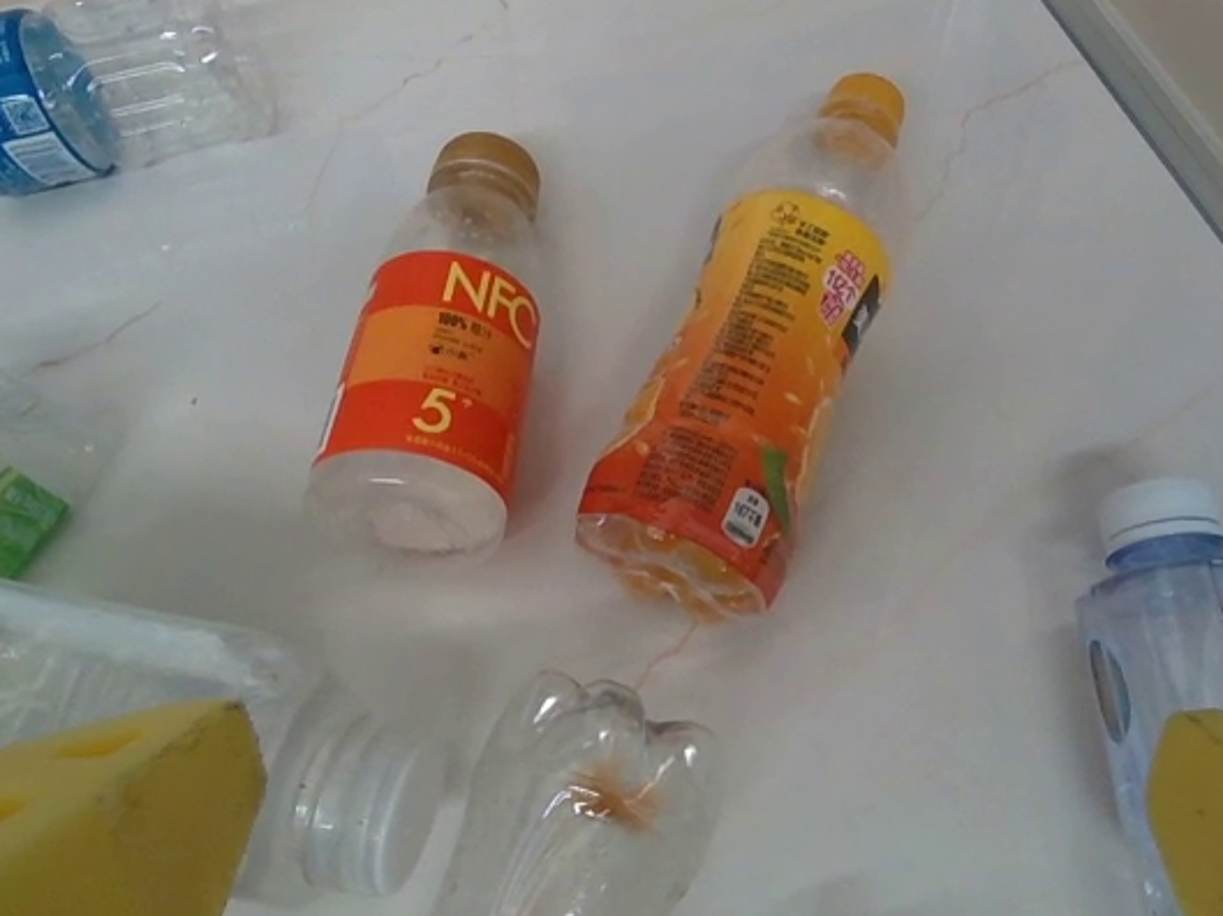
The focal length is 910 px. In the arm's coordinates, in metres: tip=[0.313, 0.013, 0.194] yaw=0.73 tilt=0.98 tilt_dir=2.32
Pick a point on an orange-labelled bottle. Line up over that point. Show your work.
Orange-labelled bottle: at (428, 371)
Going straight down, the gripper lands at: (714, 872)
Error right in the picture ≈ -0.081 m
Error up in the picture ≈ 0.128 m
Picture right, in the arm's axes = (cos(yaw), sin(yaw)) = (cos(0.73), sin(0.73)) = (0.745, 0.667)
Picture up, in the arm's axes = (-sin(yaw), cos(yaw)) = (-0.667, 0.745)
Move = error right × picture right + error up × picture up = -0.081 × (0.745, 0.667) + 0.128 × (-0.667, 0.745) = (-0.146, 0.041) m
Goal = tip + move = (0.313, 0.013) + (-0.146, 0.041) = (0.167, 0.054) m
Length of the move = √((-0.146)² + 0.041²) = 0.152 m
Lined up before the move (within 0.02 m)? 0.152 ≥ 0.02, so no
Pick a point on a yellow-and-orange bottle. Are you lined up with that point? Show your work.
Yellow-and-orange bottle: at (752, 371)
Going straight down, the gripper lands at: (714, 872)
Error right in the picture ≈ 0.013 m
Error up in the picture ≈ 0.127 m
Picture right, in the arm's axes = (cos(yaw), sin(yaw)) = (cos(0.73), sin(0.73)) = (0.745, 0.667)
Picture up, in the arm's axes = (-sin(yaw), cos(yaw)) = (-0.667, 0.745)
Move = error right × picture right + error up × picture up = 0.013 × (0.745, 0.667) + 0.127 × (-0.667, 0.745) = (-0.075, 0.103) m
Goal = tip + move = (0.313, 0.013) + (-0.075, 0.103) = (0.238, 0.116) m
Length of the move = √((-0.075)² + 0.103²) = 0.127 m
Lined up (within 0.02 m)? 0.127 ≥ 0.02, so no
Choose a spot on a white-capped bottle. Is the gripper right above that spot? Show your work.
White-capped bottle: at (1191, 637)
Going straight down, the gripper lands at: (714, 872)
Error right in the picture ≈ 0.125 m
Error up in the picture ≈ 0.052 m
Picture right, in the arm's axes = (cos(yaw), sin(yaw)) = (cos(0.73), sin(0.73)) = (0.745, 0.667)
Picture up, in the arm's axes = (-sin(yaw), cos(yaw)) = (-0.667, 0.745)
Move = error right × picture right + error up × picture up = 0.125 × (0.745, 0.667) + 0.052 × (-0.667, 0.745) = (0.058, 0.122) m
Goal = tip + move = (0.313, 0.013) + (0.058, 0.122) = (0.371, 0.135) m
Length of the move = √(0.058² + 0.122²) = 0.135 m
Lined up (within 0.02 m)? 0.135 ≥ 0.02, so no
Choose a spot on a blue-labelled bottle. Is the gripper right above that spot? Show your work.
Blue-labelled bottle: at (47, 93)
Going straight down, the gripper lands at: (714, 872)
Error right in the picture ≈ -0.252 m
Error up in the picture ≈ 0.262 m
Picture right, in the arm's axes = (cos(yaw), sin(yaw)) = (cos(0.73), sin(0.73)) = (0.745, 0.667)
Picture up, in the arm's axes = (-sin(yaw), cos(yaw)) = (-0.667, 0.745)
Move = error right × picture right + error up × picture up = -0.252 × (0.745, 0.667) + 0.262 × (-0.667, 0.745) = (-0.362, 0.027) m
Goal = tip + move = (0.313, 0.013) + (-0.362, 0.027) = (-0.049, 0.040) m
Length of the move = √((-0.362)² + 0.027²) = 0.363 m
Lined up (within 0.02 m)? 0.363 ≥ 0.02, so no
